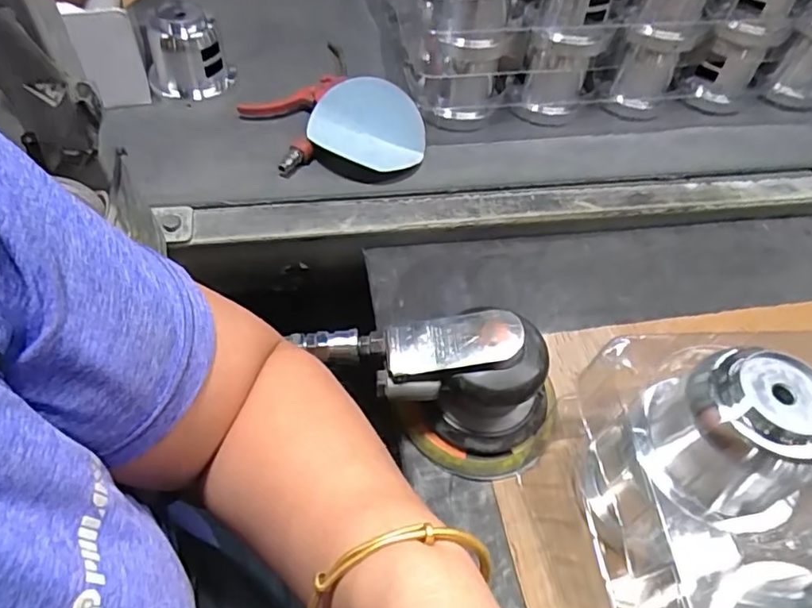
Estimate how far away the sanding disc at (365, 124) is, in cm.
56.1
